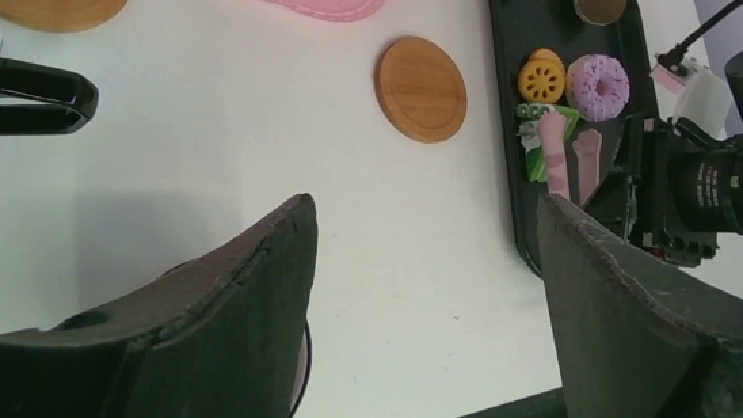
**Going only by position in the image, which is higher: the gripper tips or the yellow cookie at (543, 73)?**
the yellow cookie at (543, 73)

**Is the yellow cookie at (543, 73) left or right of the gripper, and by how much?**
right 10.8 cm

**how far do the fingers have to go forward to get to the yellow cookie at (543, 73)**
31.7 cm

